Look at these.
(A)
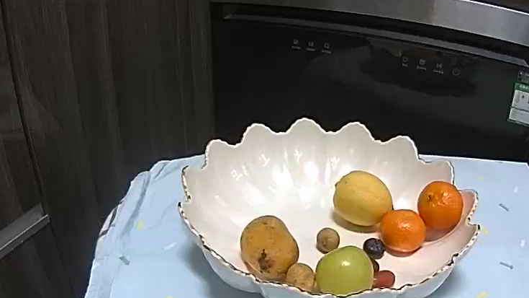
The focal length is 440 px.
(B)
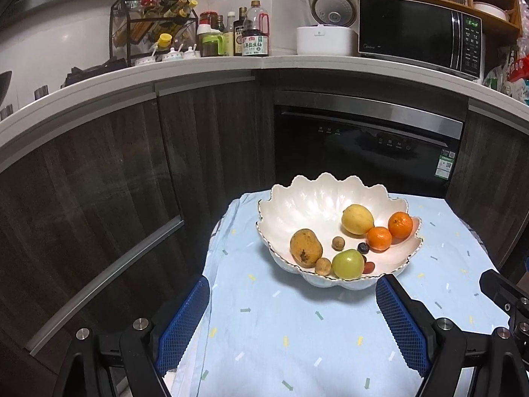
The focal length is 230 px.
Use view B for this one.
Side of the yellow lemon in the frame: right.
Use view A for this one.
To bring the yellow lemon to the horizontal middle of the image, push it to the left.
